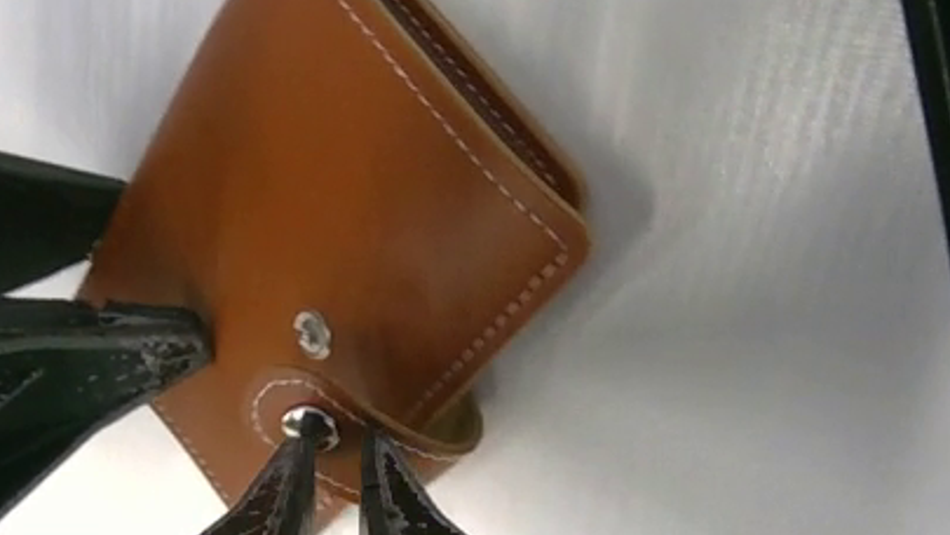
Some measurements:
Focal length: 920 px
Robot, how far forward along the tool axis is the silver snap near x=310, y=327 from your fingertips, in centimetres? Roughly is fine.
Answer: 3 cm
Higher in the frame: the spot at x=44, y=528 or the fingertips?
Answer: the fingertips
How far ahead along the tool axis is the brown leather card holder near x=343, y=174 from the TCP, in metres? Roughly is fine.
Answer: 0.04 m
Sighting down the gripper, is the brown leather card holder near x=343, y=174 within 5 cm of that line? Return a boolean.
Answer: true
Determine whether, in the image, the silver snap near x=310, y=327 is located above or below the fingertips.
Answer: above
